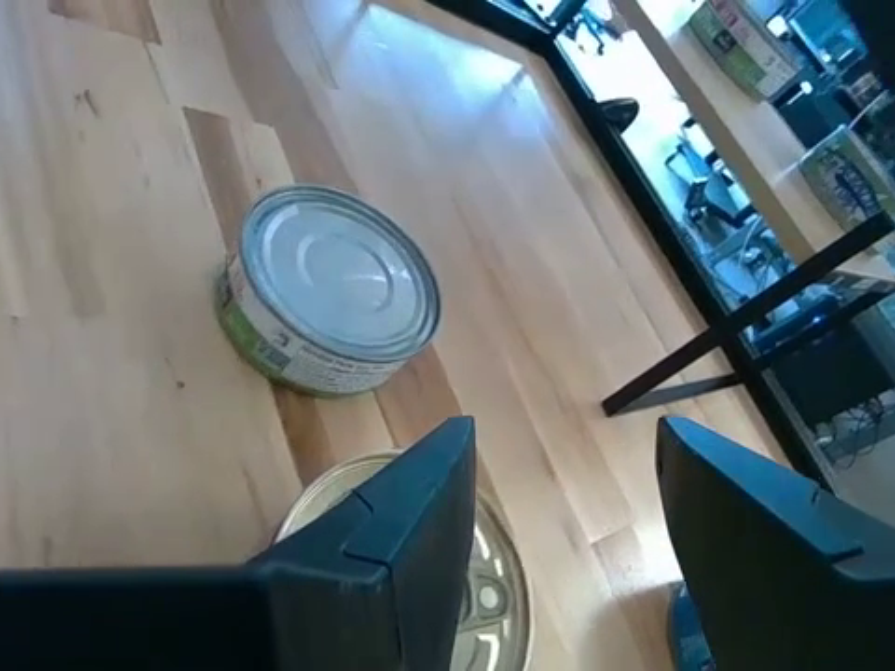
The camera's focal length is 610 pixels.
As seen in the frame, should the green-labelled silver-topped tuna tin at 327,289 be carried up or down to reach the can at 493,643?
Down.
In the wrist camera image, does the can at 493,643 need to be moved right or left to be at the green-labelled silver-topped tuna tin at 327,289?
Left.
